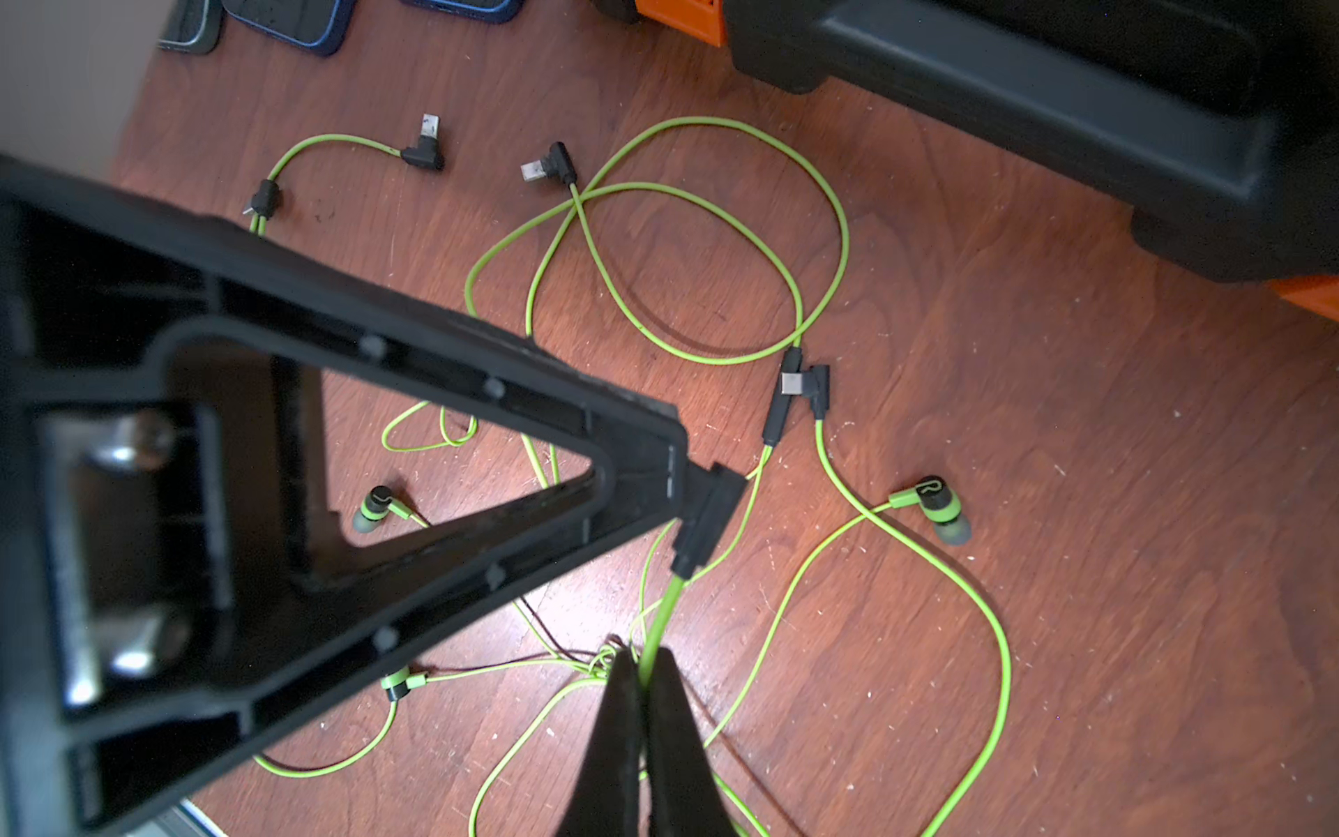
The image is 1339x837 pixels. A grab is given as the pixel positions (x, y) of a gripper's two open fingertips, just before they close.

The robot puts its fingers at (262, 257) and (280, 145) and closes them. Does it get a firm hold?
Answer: Yes

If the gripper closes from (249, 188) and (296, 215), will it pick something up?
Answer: Yes

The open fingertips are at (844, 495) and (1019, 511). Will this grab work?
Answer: No

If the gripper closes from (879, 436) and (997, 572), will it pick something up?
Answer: Yes

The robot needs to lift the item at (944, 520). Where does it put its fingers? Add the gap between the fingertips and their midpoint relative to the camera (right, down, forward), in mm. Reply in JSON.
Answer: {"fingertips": [[900, 550], [960, 455]], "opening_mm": 39, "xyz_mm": [105, 32, 174]}

